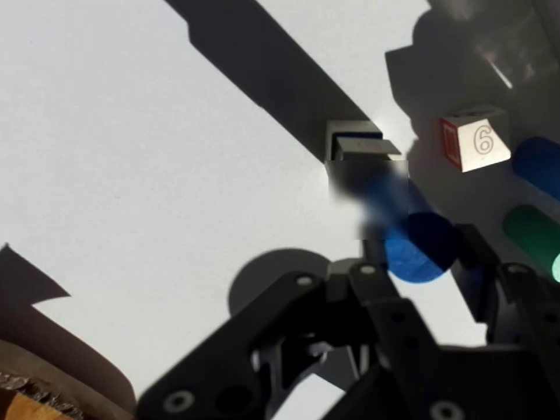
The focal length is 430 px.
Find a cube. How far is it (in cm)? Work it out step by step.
Position in the image: (476, 126)
Opposite edges: (469, 108), (483, 166)
Size in the image = √((483 - 469)² + (166 - 108)²) = 60 px
Actual size ≈ 3.7 cm
Depth = focal length × actual size / size in the image = 430 × 3.7 / 60 = 26.5 cm
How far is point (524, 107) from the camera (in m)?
0.274
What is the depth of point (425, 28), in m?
0.247
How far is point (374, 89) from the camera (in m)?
0.257
